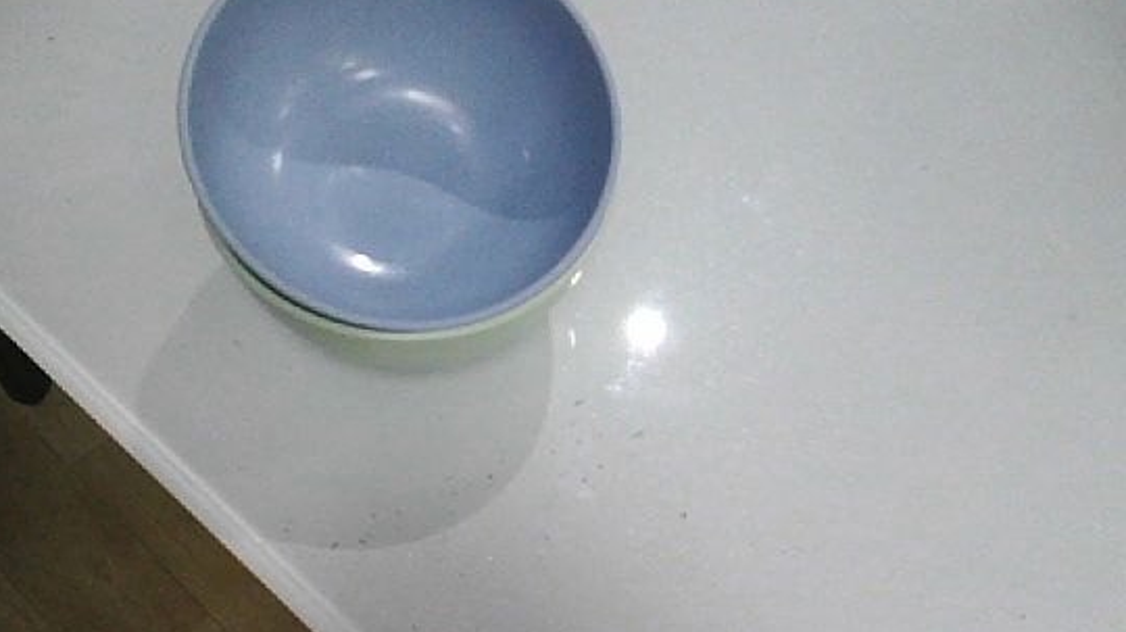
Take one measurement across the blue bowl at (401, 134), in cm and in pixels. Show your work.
Physical size ≈ 13.3 cm
Edge pixels: (184, 152), (616, 152)
Apparent size = 616 − 184 = 432 px
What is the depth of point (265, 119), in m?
0.352
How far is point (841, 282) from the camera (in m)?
0.384
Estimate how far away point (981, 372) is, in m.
0.369
